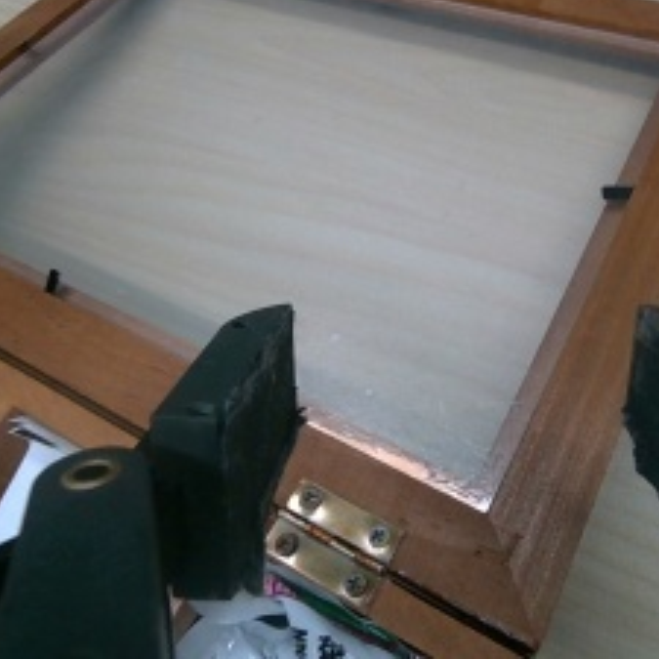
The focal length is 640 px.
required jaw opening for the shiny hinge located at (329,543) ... 16 mm
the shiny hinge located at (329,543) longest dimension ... 24 mm
